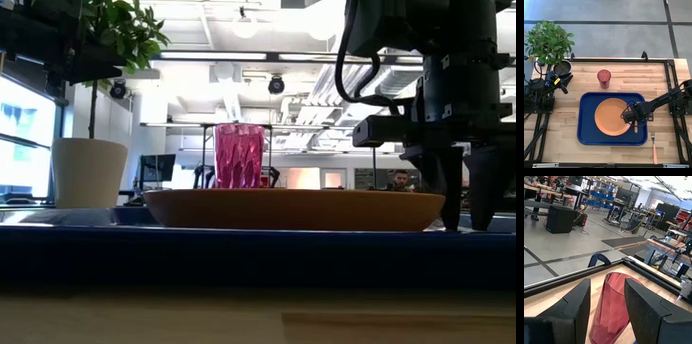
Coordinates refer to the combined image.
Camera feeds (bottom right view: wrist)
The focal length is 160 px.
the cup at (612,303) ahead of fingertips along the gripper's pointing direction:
6 in
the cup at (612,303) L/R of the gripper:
Right
